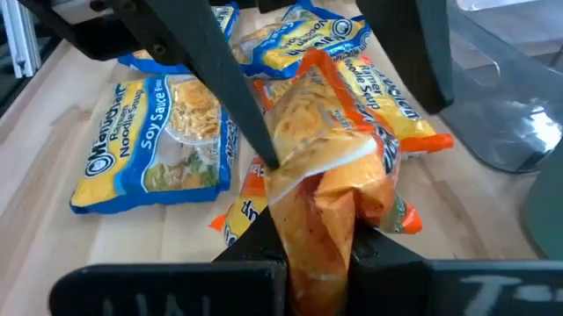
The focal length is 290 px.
Q1. Is point column 323, row 290 in excess of 10 cm from the lens?
A. No B. Yes
A1. A

Q2. Not the pixel distance, the real one: how far is point column 476, row 156 from point column 94, row 248?
A. 27.2 cm B. 41.8 cm
A2. A

Q3. I'd like the distance from the camera to point column 173, row 147.
A. 19.6 cm B. 41.8 cm
A3. A

Q4. Estimate how far from the lens point column 393, row 14 is.
A. 3.8 cm B. 6.4 cm C. 10.8 cm
A4. C

Q5. How far does point column 391, row 68 lie from the point of view of this shot?
A. 29.5 cm B. 17.1 cm
A5. A

Q6. Point column 191, row 200 to point column 173, row 147, how far?
A. 13.6 cm B. 3.8 cm C. 7.1 cm D. 25.8 cm
A6. B

Q7. what is distance of point column 94, row 248 to the camera
A. 27.6 cm B. 18.4 cm
A7. B

Q8. What's the camera depth reading for point column 191, row 200?
A. 9.9 cm B. 19.6 cm C. 5.0 cm
A8. B

